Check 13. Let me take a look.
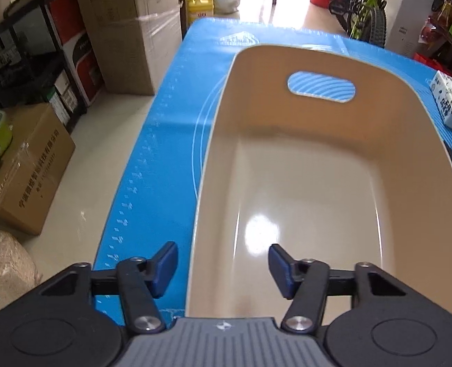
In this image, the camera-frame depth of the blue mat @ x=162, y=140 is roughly 31 cm.
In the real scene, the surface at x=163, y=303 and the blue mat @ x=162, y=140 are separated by 19 cm, point to point.
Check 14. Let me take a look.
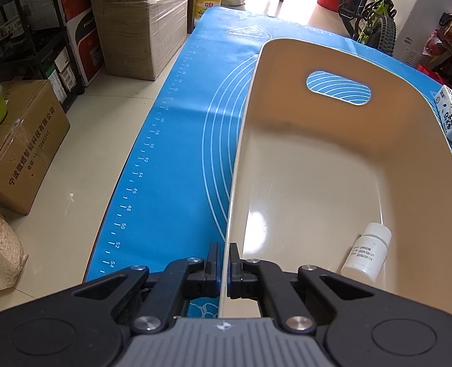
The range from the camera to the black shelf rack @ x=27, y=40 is 55 cm.
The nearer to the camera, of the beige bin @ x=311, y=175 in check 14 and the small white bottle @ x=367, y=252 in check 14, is the small white bottle.
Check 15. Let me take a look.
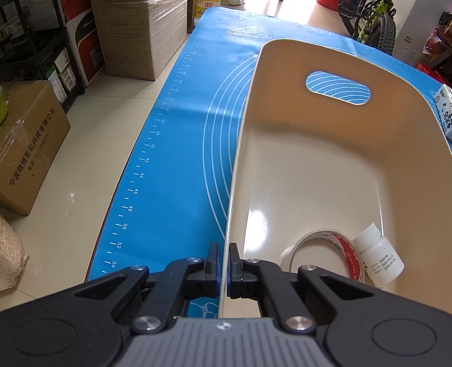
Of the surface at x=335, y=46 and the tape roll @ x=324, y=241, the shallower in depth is the tape roll @ x=324, y=241.
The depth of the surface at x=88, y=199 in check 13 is 76 cm.
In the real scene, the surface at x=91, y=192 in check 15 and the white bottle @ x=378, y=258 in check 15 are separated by 76 cm, point to point.
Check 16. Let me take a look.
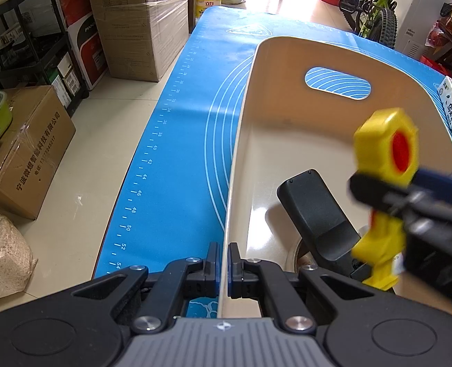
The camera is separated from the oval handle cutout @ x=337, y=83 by 37 cm.
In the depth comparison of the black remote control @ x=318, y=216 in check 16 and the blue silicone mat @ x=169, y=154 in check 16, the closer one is the black remote control.
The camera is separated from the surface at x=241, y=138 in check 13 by 30 cm.
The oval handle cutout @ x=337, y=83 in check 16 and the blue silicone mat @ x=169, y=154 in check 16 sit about 29 cm from each other.
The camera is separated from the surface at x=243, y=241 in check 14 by 24 cm.
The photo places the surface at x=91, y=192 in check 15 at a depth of 72 cm.
